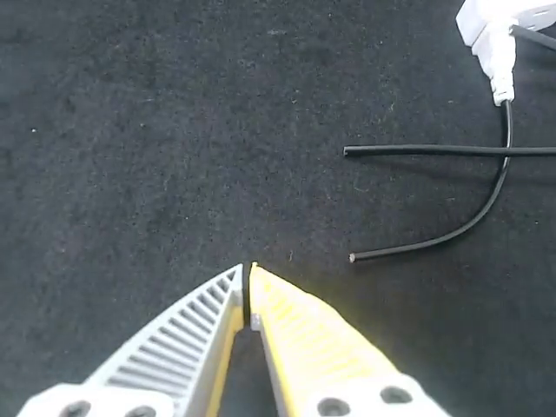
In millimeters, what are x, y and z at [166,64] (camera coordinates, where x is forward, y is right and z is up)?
(186, -48, 65)

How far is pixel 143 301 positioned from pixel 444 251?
12.7 cm

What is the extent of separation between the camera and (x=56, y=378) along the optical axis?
0.462 ft

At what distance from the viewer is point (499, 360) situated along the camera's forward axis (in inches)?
6.31

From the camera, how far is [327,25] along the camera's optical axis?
0.203 meters

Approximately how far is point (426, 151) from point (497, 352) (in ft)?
0.297

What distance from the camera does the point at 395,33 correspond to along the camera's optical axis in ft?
0.679

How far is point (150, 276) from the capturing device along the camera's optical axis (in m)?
0.155

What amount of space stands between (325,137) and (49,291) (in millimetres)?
131

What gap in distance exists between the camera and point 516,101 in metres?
0.202

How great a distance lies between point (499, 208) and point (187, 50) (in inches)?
6.42

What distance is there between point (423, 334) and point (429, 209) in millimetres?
54

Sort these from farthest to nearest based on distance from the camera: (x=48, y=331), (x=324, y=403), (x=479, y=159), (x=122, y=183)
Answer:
(x=479, y=159)
(x=122, y=183)
(x=48, y=331)
(x=324, y=403)

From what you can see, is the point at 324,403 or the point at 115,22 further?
the point at 115,22

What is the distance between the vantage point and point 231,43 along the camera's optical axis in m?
0.194

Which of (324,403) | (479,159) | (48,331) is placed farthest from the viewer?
(479,159)

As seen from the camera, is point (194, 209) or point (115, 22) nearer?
point (194, 209)

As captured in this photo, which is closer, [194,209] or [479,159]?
[194,209]

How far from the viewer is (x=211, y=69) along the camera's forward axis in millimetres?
187

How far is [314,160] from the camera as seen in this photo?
17.9 centimetres

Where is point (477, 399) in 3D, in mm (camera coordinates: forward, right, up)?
(155, 82, -77)

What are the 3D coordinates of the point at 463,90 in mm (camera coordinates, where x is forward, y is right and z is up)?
(200, 98, 57)

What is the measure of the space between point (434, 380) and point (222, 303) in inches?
3.97
